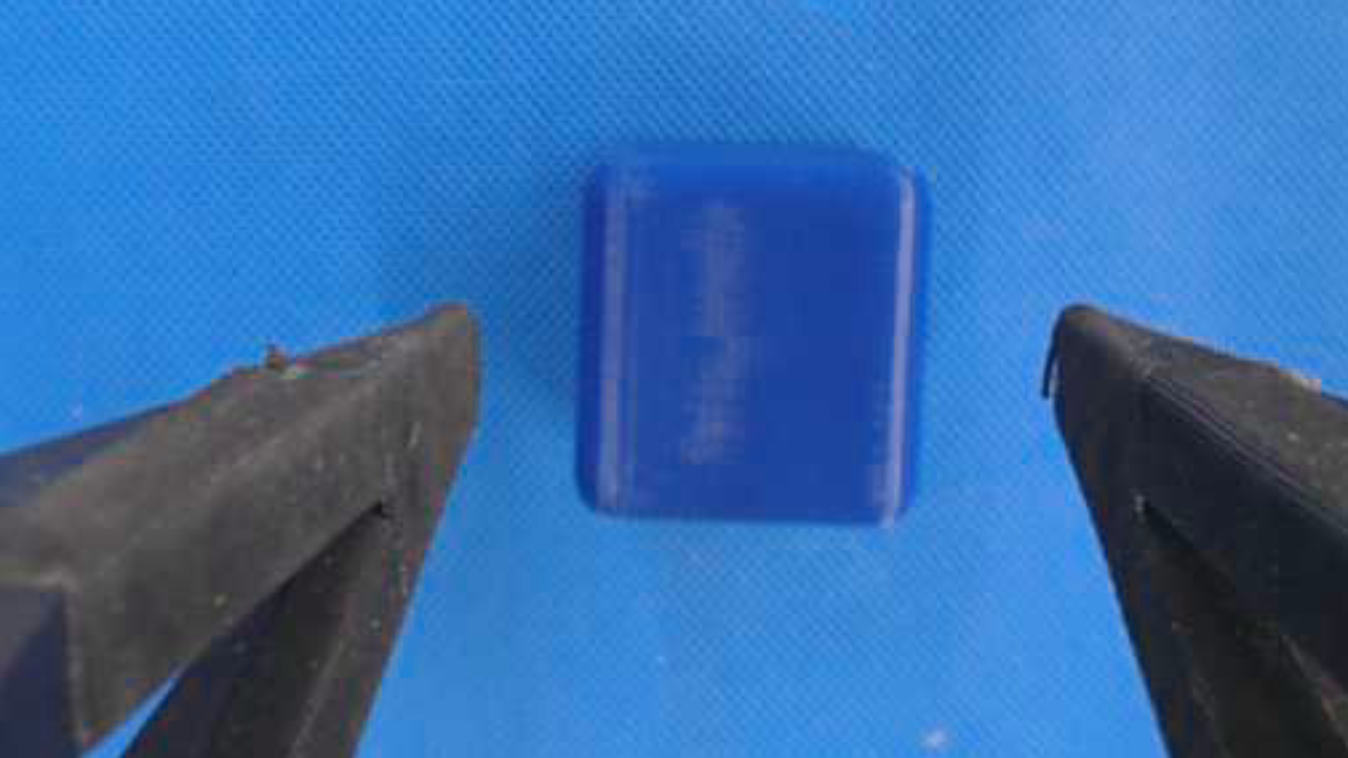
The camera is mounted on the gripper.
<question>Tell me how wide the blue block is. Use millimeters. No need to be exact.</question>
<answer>35mm</answer>
